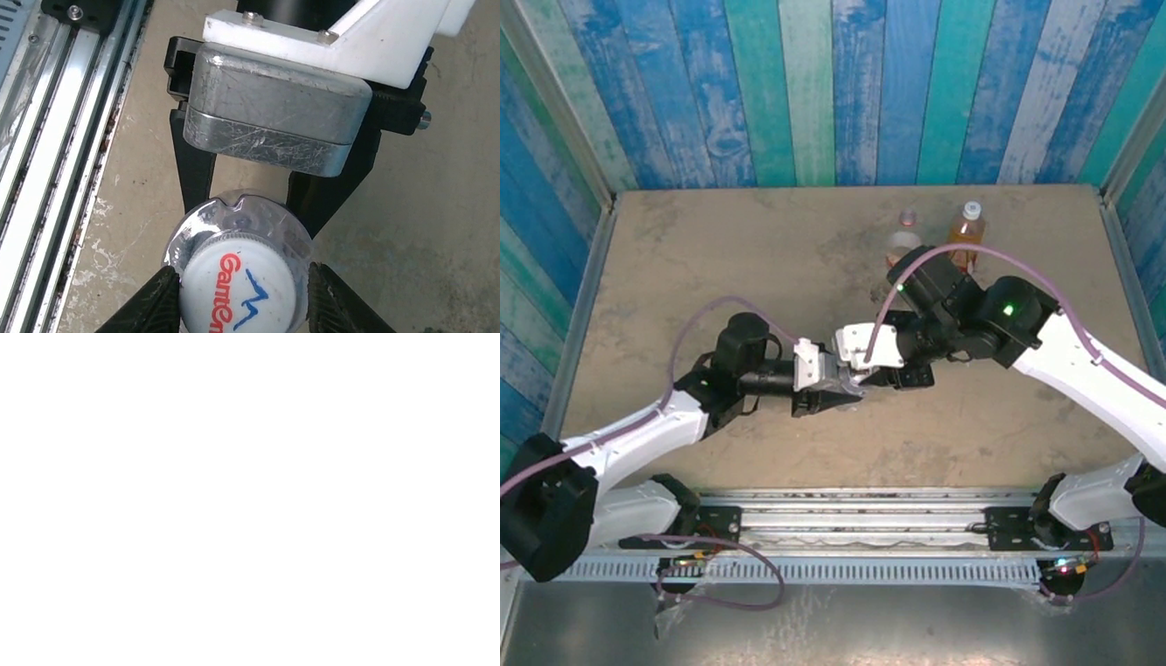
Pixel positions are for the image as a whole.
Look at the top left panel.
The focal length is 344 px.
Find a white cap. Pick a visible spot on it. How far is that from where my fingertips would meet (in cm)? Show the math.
Where the fingertips would meet: pixel (245, 282), depth ≈ 9.6 cm
White cap: pixel (238, 297), depth ≈ 8.8 cm
Ahead = object depth − fingertip depth = 8.8 − 9.6 = -0.8 cm
Right of the fingertips ≈ -0.2 cm
Down from the fingertips ≈ 0.1 cm
Distance = √(ahead² + right² + down²) = √((-0.8)² + (-0.2)² + 0.1²) = 0.8 cm
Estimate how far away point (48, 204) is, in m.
0.32
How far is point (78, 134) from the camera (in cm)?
34.1
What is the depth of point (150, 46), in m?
0.37
